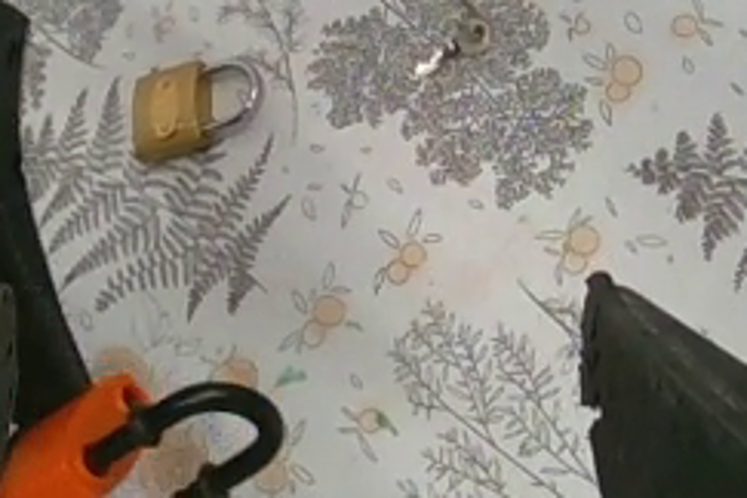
What's the depth to the small brass padlock, in metres?
Answer:
0.481
Give the true size of the small brass padlock along its longest axis. (Unit: metres)
Answer:
0.053
